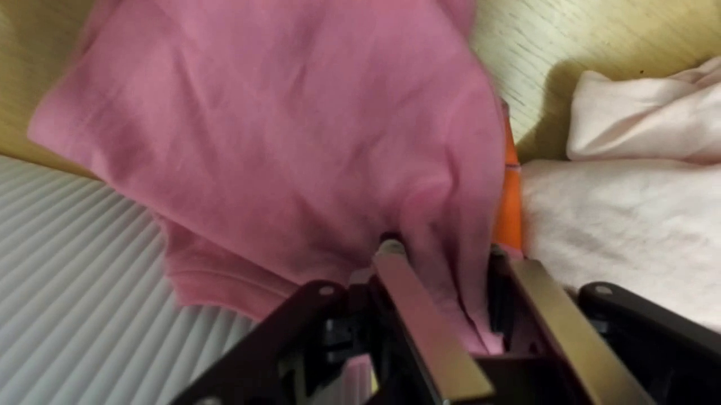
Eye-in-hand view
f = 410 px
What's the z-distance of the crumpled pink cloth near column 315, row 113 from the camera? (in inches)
About 6.3 inches
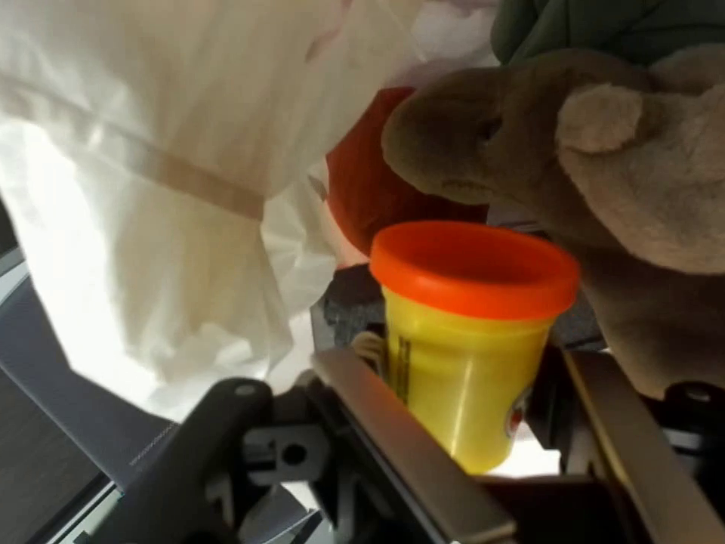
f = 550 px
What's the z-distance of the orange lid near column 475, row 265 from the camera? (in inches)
About 5.1 inches
